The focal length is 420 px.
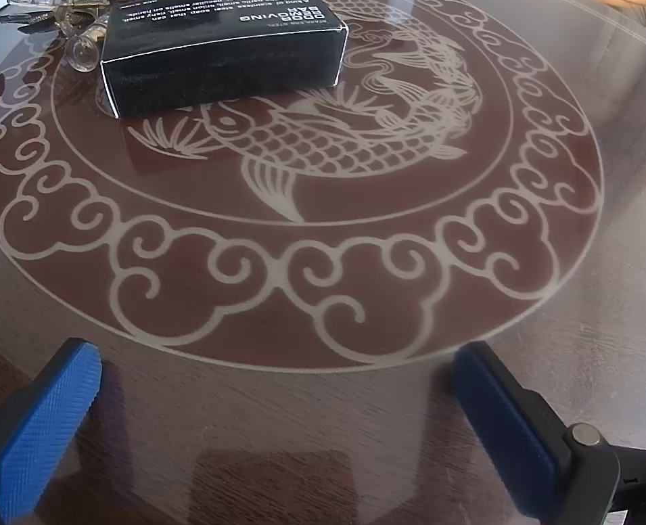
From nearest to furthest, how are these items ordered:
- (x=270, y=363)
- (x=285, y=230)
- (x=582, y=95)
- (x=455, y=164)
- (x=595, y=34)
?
(x=270, y=363), (x=285, y=230), (x=455, y=164), (x=582, y=95), (x=595, y=34)

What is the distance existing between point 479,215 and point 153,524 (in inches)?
5.85

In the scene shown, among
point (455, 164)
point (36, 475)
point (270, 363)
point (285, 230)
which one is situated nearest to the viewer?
point (36, 475)

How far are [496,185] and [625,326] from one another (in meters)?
0.080

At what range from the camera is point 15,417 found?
2.57 inches

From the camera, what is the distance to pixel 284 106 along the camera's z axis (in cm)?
17.2

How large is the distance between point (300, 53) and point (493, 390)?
5.67 inches

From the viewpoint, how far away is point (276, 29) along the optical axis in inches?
5.79

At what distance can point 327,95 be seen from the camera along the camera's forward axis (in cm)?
17.9

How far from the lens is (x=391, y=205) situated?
14.9cm

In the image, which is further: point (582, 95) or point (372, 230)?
point (582, 95)

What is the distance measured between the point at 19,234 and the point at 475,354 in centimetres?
15.9

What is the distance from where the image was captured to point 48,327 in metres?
0.111

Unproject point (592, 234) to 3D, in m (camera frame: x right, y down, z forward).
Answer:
(0.117, -0.009, 0.153)

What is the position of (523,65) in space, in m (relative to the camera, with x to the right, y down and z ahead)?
(0.130, -0.119, 0.219)

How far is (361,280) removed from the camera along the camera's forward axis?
0.132 meters

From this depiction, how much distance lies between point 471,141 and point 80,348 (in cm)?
17.0

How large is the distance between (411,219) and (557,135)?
4.34 inches

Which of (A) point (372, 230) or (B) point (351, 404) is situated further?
(A) point (372, 230)

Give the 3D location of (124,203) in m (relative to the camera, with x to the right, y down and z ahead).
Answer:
(-0.072, -0.020, 0.138)

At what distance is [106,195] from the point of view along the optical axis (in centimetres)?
13.9

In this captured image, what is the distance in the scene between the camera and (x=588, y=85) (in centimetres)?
22.1

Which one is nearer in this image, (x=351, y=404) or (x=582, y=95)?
(x=351, y=404)
